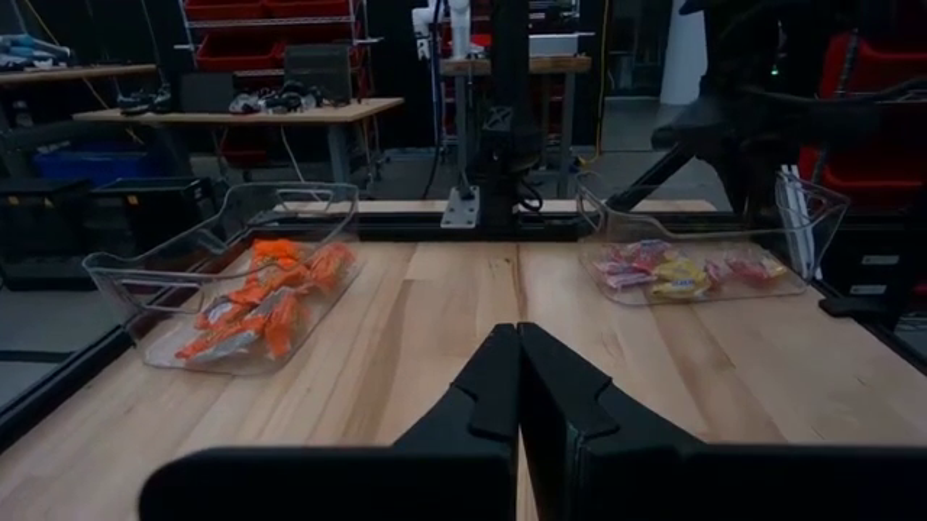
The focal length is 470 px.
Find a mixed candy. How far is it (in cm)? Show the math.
Pixel: (642, 262)
Edges: (593, 264), (776, 278)
Apparent size = √((776 − 593)² + (278 − 264)²) = 184 px
True size ≈ 20.8 cm
Depth = focal length × true size / apparent size = 470 × 20.8 / 184 = 53.1 cm
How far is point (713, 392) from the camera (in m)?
0.380
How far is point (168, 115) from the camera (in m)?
2.533
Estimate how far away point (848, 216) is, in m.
0.650
